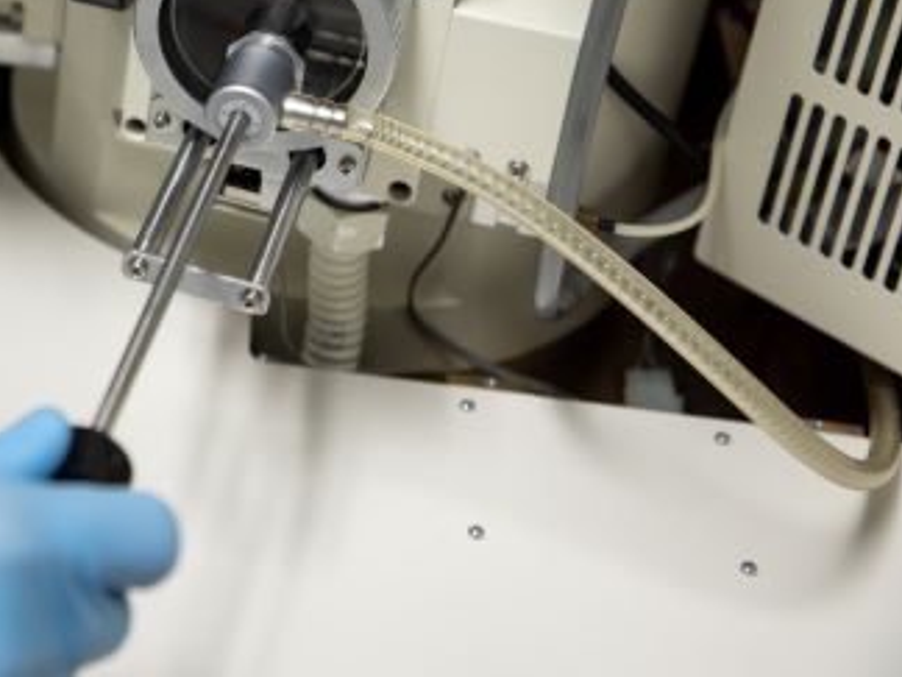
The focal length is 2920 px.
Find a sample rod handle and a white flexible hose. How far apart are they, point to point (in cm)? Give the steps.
Sample rod handle: pixel (171, 271), depth ≈ 83.6 cm
White flexible hose: pixel (630, 293), depth ≈ 89.5 cm
Gap across the image ≈ 14.3 cm
Depth gap = 89.5 - 83.6 = 5.9 cm
Straight-line distance = √(gap across the image² + depth gap²) = √(14.3² + 5.9²) = 15.5 cm
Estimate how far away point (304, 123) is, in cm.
89.5
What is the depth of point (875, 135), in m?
0.951
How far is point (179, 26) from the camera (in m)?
0.937
